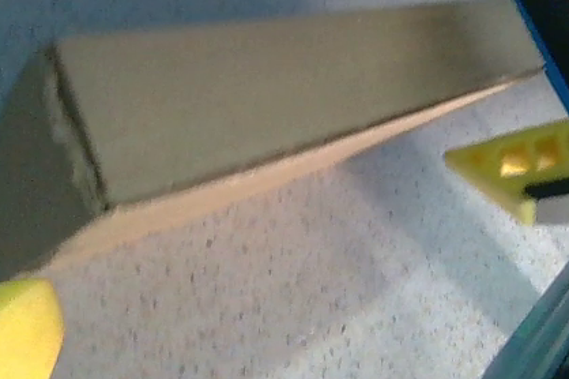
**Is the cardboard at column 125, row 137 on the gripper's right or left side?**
Left.

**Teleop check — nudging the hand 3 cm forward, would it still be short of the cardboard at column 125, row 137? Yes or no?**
Yes.

